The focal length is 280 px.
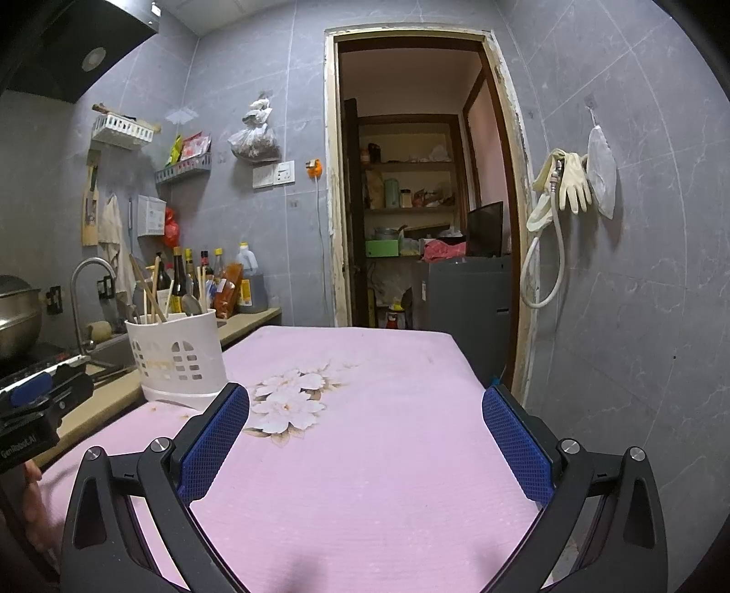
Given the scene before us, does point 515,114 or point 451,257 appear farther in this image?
point 451,257

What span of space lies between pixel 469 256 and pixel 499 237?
1.357 ft

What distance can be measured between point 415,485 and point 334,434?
0.11 metres

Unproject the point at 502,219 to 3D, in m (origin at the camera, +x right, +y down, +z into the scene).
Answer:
(0.710, -0.434, 1.253)

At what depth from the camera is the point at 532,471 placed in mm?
62

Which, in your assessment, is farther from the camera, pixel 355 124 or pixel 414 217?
pixel 414 217

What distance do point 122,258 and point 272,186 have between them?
625 mm

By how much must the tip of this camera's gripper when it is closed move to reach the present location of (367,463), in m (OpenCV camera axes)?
(0.003, 0.110, 0.100)

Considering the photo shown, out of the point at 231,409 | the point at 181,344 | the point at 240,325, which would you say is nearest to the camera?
the point at 231,409

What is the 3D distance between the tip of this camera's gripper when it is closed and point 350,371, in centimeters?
32.1

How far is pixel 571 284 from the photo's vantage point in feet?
2.55

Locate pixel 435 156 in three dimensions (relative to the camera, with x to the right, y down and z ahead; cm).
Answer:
(60.3, -121.4, 201.3)

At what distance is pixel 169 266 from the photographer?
0.94 meters

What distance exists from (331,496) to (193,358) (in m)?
0.25

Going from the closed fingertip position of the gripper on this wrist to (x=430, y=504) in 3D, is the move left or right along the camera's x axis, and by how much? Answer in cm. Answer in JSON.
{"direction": "right", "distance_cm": 5.2}

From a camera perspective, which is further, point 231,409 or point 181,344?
point 181,344

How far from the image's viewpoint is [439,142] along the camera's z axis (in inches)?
80.05

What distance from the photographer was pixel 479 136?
1598 millimetres

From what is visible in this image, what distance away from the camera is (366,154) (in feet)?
6.77

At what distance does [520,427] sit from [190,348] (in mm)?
365

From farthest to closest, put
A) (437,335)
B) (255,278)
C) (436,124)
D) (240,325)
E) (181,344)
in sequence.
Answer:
(436,124)
(255,278)
(240,325)
(437,335)
(181,344)

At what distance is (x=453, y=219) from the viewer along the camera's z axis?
2130mm

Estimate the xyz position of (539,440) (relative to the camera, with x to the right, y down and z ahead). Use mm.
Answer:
(54, 41, 65)

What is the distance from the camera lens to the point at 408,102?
1.88m

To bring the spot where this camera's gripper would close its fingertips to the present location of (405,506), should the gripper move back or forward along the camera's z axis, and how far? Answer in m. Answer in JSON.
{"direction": "forward", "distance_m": 0.044}

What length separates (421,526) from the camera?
151mm

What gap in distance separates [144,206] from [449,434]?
46.96 inches
